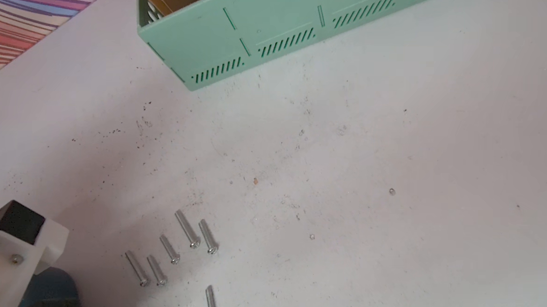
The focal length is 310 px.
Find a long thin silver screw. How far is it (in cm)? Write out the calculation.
Location: (180, 215)
Edges: (179, 210), (197, 247)
Apparent span = sqrt((197 - 179)**2 + (247 - 210)**2) = 41 px
Real span ~ 4.3 cm
Distance = focal length * real span / apparent span = 310 * 4.3 / 41 = 32.5 cm
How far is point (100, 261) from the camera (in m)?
0.335
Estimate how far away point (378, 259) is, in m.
0.262
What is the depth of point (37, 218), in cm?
25.3
